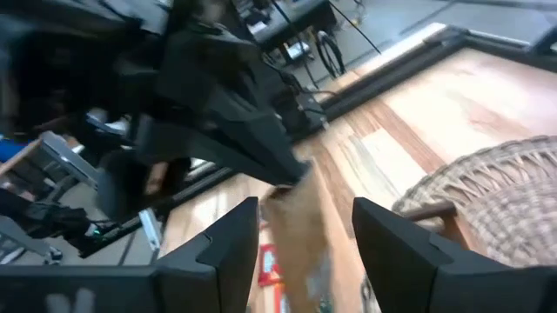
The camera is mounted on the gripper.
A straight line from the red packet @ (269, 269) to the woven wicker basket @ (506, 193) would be 11.7 inches long.
